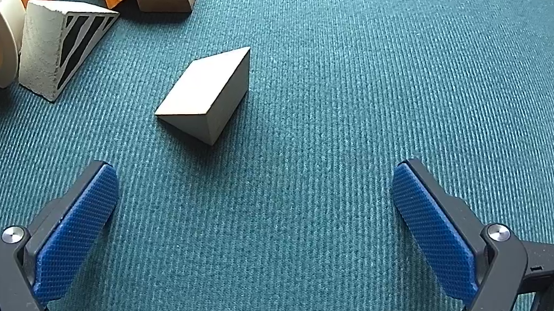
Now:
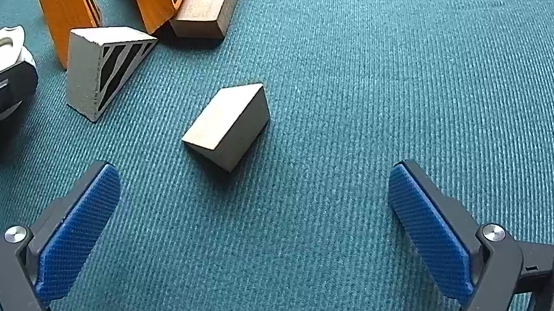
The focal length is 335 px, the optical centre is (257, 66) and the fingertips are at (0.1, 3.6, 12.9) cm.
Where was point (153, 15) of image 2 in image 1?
out of view
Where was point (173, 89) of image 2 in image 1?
[139, 63]
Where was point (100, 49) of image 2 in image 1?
[63, 18]
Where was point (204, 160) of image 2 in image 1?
[182, 135]
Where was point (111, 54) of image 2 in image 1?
[74, 25]
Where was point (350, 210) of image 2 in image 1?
[341, 176]
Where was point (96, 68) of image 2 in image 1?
[57, 40]
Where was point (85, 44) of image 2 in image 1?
[45, 14]
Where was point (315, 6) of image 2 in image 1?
out of view
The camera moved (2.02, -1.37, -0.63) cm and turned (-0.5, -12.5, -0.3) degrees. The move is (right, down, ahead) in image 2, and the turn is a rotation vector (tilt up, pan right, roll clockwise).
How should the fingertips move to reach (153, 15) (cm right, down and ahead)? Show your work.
In image 1: out of view, so can't triangulate
Estimated depth ≈ 17.4 cm
Right of the camera ≈ -5.6 cm
Down from the camera ≈ -2.8 cm
From the fingertips = (right, down, depth) - fingertips = (-5.6, -2.8, 17.4) - (0.1, 3.6, 12.9) = (-5.7, -6.4, 4.5) cm
Between the fingers? no
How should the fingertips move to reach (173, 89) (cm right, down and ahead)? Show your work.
In image 1: (139, 63)
Lens distortion: small
With the camera's turn undone = (139, 63) rotated by (0.5, 12.5, 0.3) degrees = (216, 60)
Parallax in x = 216 - 173 = 43 px
Pixels from centre = 216 - 257 = -41 px
Depth = (focal length × move right - pixels from centre × move ahead) / parallax = (335 × 2.02 - (-41) × (-0.63)) / 43 = (676.7 - 25.83) / 43 = 650.87 / 43 = 15.1 cm
Right of the camera = (x - centre x) × depth / focal length = (173 - 257) × 15.1 / 335 = -3.8 cm
Down from the camera = (y - centre y) × depth / focal length = (89 - 66) × 15.1 / 335 = 1.0 cm
From the fingertips = (right, down, depth) - fingertips = (-3.8, 1.0, 15.1) - (0.1, 3.6, 12.9) = (-3.9, -2.6, 2.2) cm
Between the fingers? no
